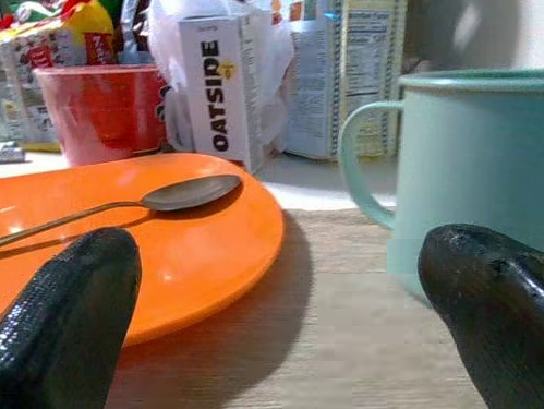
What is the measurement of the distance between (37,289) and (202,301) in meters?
0.076

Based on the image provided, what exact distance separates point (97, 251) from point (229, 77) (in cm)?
24.8

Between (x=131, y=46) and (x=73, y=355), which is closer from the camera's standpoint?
(x=73, y=355)

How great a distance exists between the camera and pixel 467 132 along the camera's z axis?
5.31 inches

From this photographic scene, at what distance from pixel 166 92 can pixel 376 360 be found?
0.918 feet

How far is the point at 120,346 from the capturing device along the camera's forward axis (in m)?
0.087

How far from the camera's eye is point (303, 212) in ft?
0.813

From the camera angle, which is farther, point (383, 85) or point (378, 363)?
point (383, 85)

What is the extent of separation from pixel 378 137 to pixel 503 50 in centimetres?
10.2

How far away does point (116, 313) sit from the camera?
0.082 metres

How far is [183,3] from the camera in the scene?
0.309m

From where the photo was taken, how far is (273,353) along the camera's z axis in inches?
5.39

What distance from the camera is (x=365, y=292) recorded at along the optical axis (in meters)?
0.172

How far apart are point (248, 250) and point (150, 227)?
6.1 cm

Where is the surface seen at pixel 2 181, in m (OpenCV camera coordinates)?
(-0.179, -0.015, 0.283)

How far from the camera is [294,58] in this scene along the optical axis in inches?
13.57

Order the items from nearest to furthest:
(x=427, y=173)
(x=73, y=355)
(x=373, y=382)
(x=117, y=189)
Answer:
(x=73, y=355) < (x=373, y=382) < (x=427, y=173) < (x=117, y=189)

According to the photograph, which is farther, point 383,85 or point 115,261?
point 383,85

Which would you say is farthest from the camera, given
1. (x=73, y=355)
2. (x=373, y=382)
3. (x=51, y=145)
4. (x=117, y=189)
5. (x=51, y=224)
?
(x=51, y=145)

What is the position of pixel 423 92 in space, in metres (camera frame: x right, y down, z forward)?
(0.049, -0.036, 0.147)

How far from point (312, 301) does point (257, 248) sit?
34mm

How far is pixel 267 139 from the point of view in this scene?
35.8cm

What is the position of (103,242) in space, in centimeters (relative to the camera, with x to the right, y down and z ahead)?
(-3.3, 0.7, 8.4)
